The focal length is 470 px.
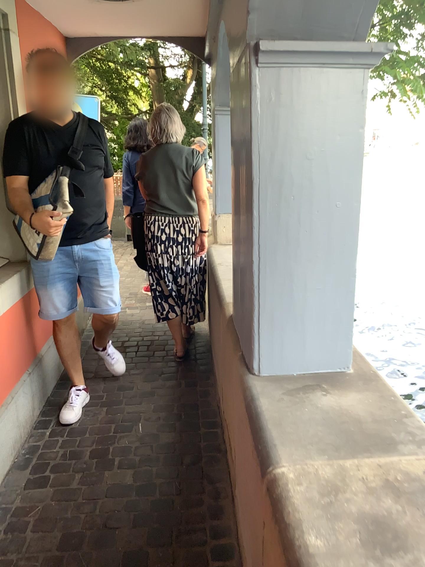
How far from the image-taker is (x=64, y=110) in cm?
234

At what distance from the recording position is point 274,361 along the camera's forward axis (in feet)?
4.73

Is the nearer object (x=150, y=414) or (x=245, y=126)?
(x=245, y=126)

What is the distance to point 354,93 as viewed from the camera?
125cm

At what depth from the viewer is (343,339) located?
146 cm

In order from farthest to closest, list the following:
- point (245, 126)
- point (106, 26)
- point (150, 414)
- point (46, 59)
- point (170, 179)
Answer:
point (106, 26) > point (170, 179) > point (150, 414) > point (46, 59) > point (245, 126)

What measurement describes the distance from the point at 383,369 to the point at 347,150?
0.71 meters

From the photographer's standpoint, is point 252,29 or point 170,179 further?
point 170,179

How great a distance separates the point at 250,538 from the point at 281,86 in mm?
1215

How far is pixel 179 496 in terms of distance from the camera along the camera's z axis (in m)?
1.95

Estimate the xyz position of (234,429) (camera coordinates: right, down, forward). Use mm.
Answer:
(70, 465, 1438)

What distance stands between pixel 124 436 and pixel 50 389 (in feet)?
2.21

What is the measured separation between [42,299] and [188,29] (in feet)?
7.02

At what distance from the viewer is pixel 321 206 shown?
1339mm

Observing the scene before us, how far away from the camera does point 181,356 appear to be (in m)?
3.27

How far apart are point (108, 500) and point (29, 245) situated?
4.53 ft

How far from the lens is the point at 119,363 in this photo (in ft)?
9.80

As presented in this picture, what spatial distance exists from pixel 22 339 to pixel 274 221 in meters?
1.63

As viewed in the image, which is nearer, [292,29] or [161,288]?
[292,29]

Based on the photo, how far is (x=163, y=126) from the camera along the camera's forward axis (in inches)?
116

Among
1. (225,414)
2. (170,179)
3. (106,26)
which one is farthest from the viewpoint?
(106,26)

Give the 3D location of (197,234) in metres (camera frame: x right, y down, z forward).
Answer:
(-0.10, -0.28, 3.09)

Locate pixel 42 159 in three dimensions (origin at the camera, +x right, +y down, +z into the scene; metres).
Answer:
(-0.81, -0.56, 2.24)
